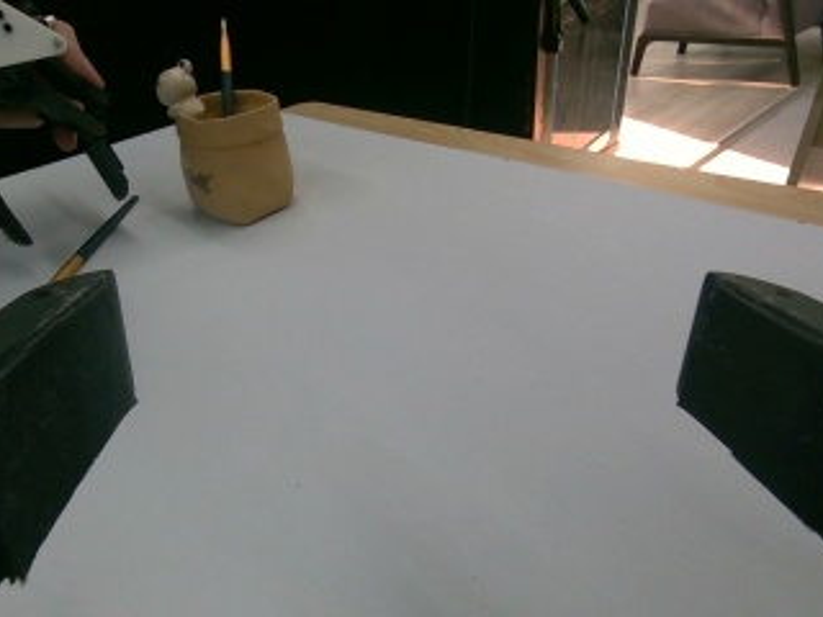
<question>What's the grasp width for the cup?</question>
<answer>7.3 centimeters.</answer>
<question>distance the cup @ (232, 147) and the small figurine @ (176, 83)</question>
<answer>6.0 centimeters.</answer>
